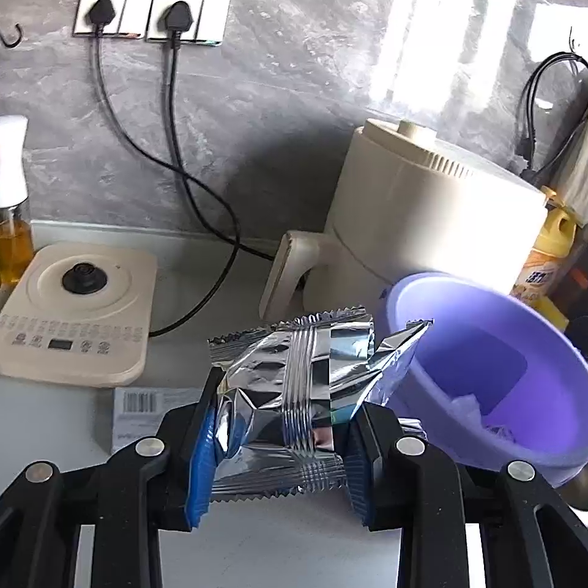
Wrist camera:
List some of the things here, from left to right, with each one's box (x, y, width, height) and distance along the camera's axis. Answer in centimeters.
white air fryer: [259, 119, 287, 203], 29.3 cm
yellow detergent bottle: [511, 187, 66, 120], 52.7 cm

